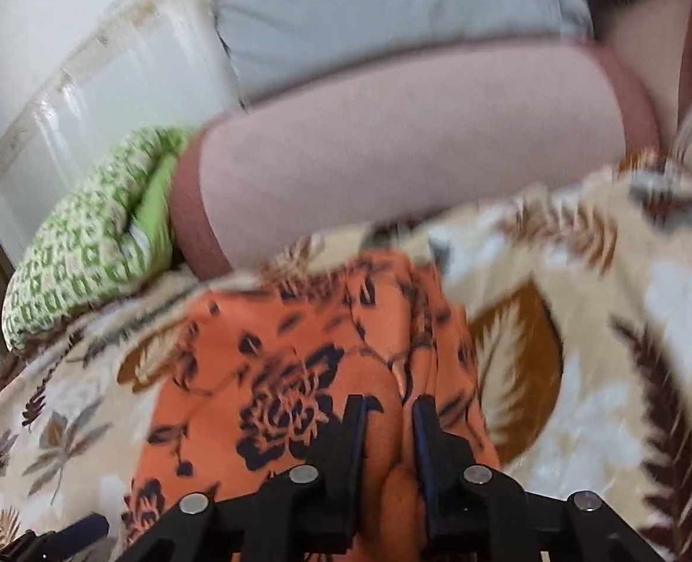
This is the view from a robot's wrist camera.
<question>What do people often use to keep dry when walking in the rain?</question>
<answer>An umbrella</answer>
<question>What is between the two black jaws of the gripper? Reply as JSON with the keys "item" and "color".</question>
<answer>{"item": "folded floral fabric", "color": "orange"}</answer>
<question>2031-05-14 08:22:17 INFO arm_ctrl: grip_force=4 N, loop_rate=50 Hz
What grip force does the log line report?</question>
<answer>4 N</answer>
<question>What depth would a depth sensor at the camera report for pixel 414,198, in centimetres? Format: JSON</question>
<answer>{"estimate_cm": 45.8}</answer>
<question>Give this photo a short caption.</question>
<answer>Robot gripper over folded fabric on a bed</answer>
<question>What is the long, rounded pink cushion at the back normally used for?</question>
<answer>It is normally used to support the body or head when sitting or lying down.</answer>
